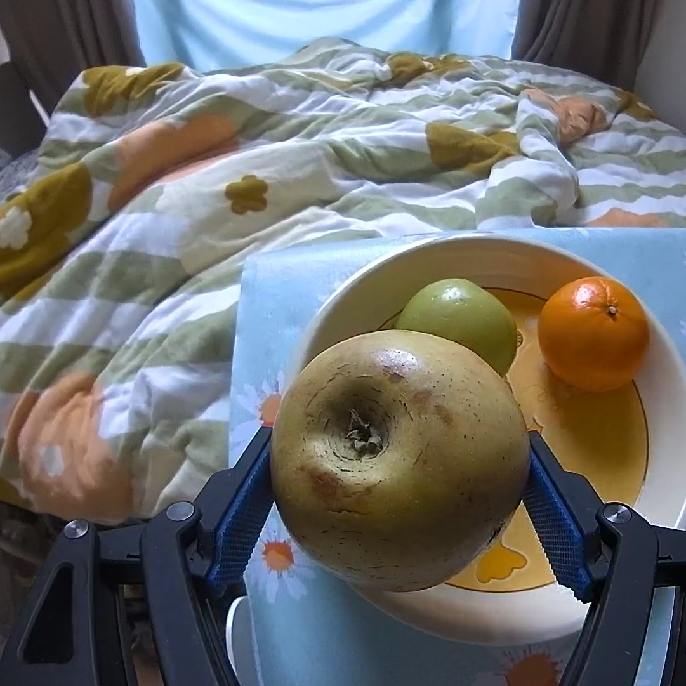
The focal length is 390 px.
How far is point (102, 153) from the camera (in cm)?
46.2
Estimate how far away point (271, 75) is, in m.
0.629
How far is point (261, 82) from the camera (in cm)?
60.2
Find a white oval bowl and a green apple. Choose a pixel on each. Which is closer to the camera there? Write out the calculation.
White oval bowl: at (492, 619), depth ≈ 11.4 cm
Green apple: at (461, 312), depth ≈ 15.6 cm
Compare the depths: 11.4 < 15.6
Answer: white oval bowl
